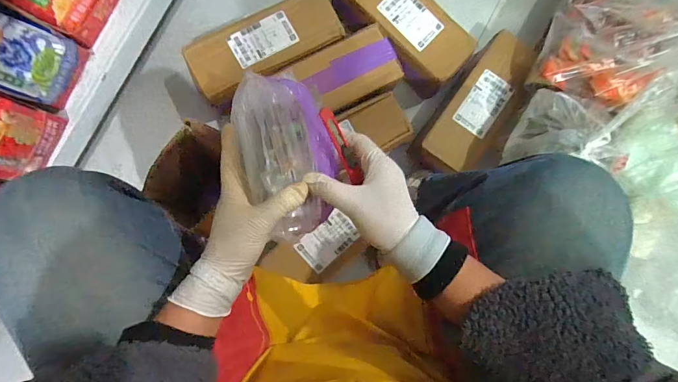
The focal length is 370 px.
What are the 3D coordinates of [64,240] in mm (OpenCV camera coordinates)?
(-246, 44, 329)

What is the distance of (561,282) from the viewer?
303 mm

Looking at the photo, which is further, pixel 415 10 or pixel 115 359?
pixel 415 10

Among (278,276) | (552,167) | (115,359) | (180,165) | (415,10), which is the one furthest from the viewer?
(415,10)

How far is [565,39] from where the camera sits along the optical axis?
2.183ft

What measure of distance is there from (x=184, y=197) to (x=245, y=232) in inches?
10.75

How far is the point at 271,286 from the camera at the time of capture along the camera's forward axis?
60.0cm

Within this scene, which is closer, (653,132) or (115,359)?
(115,359)

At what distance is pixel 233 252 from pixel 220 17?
0.729 meters

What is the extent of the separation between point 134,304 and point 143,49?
529 mm

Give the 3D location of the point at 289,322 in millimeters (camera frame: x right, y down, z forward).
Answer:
(-76, 200, 558)

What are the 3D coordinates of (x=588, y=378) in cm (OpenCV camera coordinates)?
(18.9, 14.2, 27.7)

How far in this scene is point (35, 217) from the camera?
32.6 centimetres

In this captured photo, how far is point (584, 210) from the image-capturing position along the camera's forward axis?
0.351 metres

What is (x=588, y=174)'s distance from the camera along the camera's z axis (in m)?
0.368

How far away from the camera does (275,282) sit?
1.999 feet

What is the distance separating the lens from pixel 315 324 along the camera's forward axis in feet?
1.745

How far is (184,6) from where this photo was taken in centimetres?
84.7

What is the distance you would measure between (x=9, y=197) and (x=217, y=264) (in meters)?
0.194

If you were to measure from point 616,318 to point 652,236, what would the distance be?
0.401m

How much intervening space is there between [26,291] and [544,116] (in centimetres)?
73.0

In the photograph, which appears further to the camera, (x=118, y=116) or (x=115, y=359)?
(x=118, y=116)

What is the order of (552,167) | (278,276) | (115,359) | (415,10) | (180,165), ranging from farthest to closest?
(415,10) → (278,276) → (180,165) → (552,167) → (115,359)
